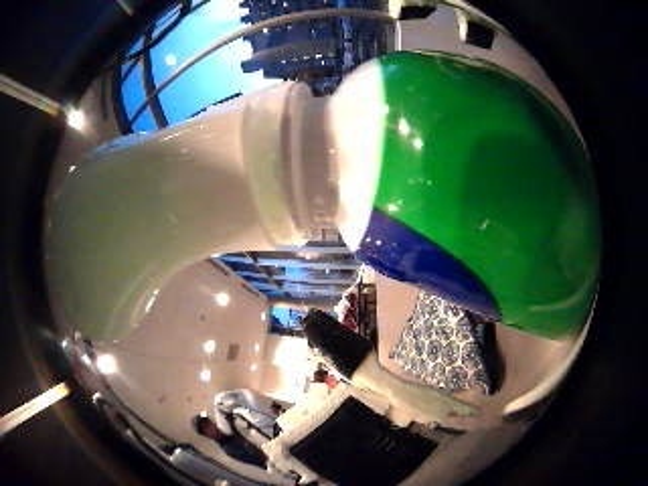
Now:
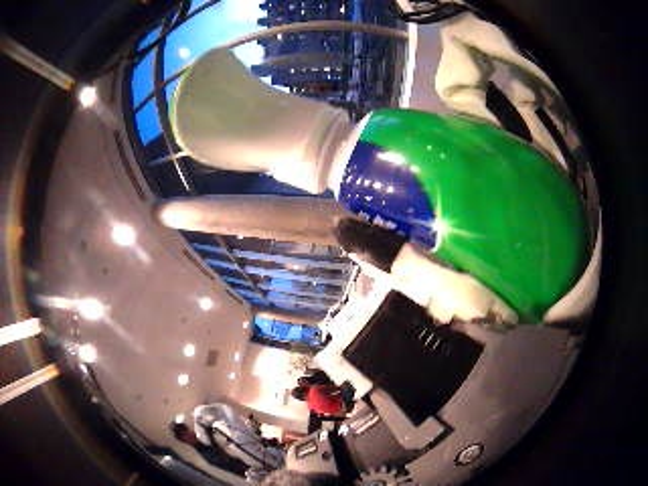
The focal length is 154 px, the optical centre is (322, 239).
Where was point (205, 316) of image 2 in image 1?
[223, 312]
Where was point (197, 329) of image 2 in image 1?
[216, 325]
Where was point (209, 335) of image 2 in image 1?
[228, 330]
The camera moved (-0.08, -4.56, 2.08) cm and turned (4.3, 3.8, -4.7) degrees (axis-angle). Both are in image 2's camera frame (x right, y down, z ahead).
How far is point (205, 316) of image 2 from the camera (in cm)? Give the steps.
Match in image 1: (223, 312)
Lens distortion: too large to triangulate
Estimated depth ≈ 357.1 cm
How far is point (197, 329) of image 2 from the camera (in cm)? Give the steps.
Match in image 1: (216, 325)
Lens distortion: too large to triangulate
Estimated depth ≈ 316.8 cm
